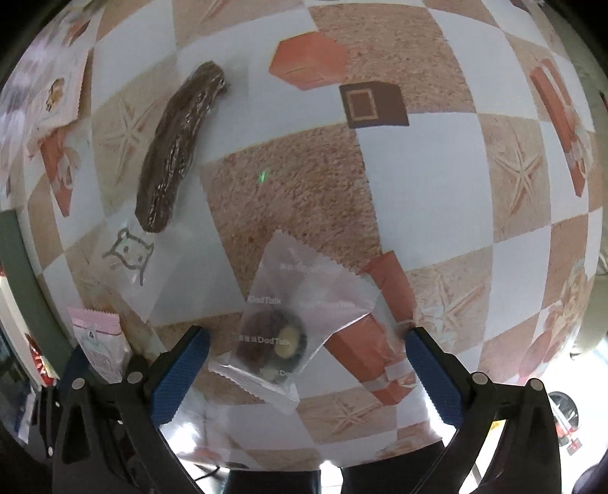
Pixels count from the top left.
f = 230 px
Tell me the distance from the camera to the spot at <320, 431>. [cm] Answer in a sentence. In camera coordinates, the spot at <320, 431> has a depth of 11.7 cm.
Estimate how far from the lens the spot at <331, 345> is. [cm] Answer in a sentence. As far as I can tell, the spot at <331, 345> is 9.1 cm from the camera.
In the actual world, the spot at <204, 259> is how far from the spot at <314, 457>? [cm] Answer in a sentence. In the real scene, the spot at <204, 259> and the spot at <314, 457> are separated by 16.4 cm, point to point.
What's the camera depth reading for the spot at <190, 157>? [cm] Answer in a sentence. The picture puts the spot at <190, 157> at a depth of 6.7 cm.
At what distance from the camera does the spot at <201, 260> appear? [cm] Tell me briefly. The depth of the spot at <201, 260> is 8.0 cm.
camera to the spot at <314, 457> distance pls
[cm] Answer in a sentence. The distance between the lens and the spot at <314, 457> is 13.1 cm.
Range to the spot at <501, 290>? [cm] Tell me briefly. The depth of the spot at <501, 290> is 8.7 cm.
